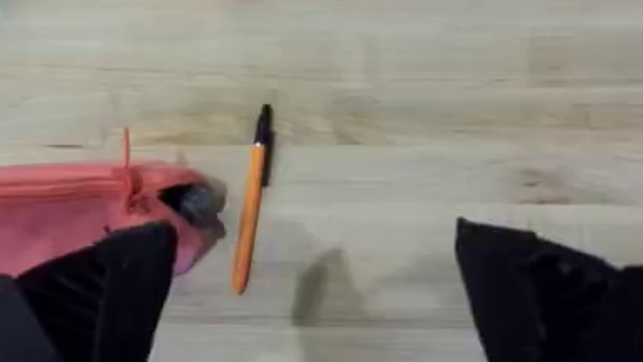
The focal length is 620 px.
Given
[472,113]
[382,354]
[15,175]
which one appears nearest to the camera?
[15,175]

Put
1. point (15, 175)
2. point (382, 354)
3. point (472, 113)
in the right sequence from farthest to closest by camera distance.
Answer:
point (472, 113) → point (382, 354) → point (15, 175)

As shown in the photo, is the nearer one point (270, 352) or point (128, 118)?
point (270, 352)

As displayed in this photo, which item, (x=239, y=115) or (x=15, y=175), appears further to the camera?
(x=239, y=115)

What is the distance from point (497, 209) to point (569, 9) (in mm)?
171

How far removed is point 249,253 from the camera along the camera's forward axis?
461 mm

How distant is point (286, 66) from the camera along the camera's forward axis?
0.492 metres

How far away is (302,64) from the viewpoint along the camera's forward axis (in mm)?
492

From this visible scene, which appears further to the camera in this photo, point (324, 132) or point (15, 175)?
point (324, 132)

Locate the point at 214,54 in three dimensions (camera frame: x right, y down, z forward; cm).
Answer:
(-8.6, -10.2, 49.8)

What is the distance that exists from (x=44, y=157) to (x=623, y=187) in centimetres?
44.5

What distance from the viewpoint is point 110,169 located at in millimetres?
394

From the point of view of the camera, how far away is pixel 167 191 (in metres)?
0.412

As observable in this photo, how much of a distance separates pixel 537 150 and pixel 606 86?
7.4 cm

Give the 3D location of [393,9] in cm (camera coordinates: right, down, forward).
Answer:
(5.7, -13.8, 49.7)

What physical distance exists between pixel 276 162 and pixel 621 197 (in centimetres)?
25.7

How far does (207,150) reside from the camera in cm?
48.2

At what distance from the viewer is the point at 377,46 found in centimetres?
49.1

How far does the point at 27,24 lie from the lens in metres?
0.514

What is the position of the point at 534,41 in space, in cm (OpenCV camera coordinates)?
(16.6, -10.9, 48.4)

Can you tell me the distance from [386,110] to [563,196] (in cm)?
14.6

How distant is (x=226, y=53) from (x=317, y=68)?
0.246ft

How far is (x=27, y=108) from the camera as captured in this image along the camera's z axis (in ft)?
1.636
